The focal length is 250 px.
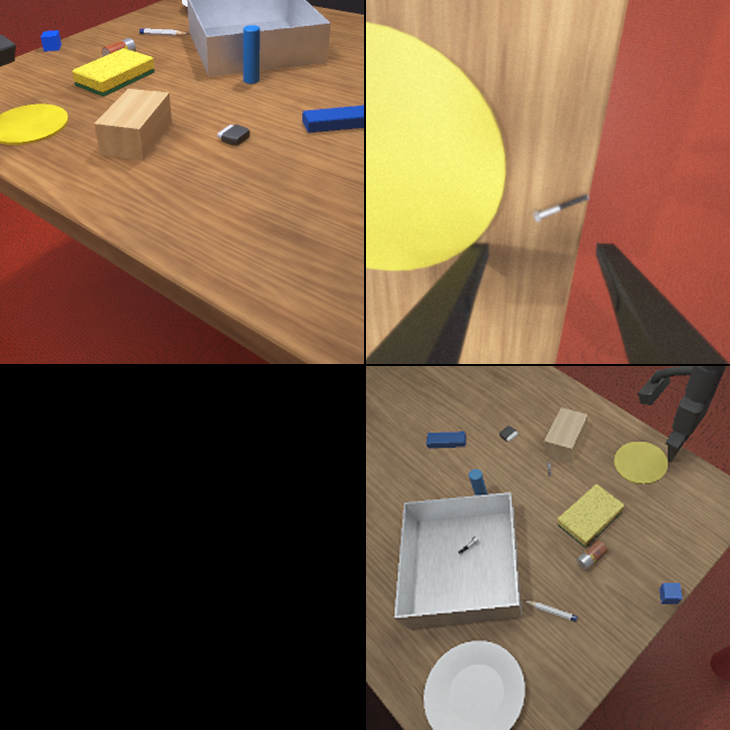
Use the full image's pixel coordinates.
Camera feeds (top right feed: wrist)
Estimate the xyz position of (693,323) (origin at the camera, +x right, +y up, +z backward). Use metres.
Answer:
(0.610, -0.594, -1.090)

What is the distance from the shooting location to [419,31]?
0.090 metres

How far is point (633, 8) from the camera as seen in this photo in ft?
2.202

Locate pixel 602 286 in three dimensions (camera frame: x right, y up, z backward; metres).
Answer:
(0.210, -0.401, -0.977)

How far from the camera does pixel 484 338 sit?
0.470 ft

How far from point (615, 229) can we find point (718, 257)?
0.431m

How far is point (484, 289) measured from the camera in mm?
132

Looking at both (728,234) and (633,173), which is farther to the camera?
(728,234)

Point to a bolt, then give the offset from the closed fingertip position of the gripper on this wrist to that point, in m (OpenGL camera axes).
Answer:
(558,207), offset (0.008, 0.021, 0.008)

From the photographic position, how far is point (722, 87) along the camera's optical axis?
76.5 centimetres

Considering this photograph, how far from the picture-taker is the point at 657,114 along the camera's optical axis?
0.772 m

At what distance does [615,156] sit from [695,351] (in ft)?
2.534

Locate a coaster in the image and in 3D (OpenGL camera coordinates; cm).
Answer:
[389, 148], at (-6.3, 1.3, -9.9)

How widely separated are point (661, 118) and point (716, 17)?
11.28 inches

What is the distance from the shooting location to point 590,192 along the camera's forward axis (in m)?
0.837

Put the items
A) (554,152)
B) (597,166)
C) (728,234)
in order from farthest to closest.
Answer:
1. (728,234)
2. (597,166)
3. (554,152)

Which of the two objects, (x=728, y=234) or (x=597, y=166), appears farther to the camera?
(x=728, y=234)

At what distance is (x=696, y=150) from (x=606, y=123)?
1.022 feet

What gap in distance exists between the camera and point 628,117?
0.766m
